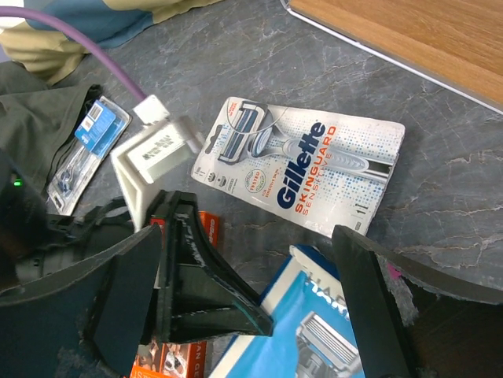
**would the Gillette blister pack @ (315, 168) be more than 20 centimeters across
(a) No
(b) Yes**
(a)

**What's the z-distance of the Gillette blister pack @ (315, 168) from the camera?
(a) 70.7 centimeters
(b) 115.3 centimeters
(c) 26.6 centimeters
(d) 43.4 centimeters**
(c)

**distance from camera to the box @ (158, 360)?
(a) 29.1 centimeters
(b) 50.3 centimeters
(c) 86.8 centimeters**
(a)

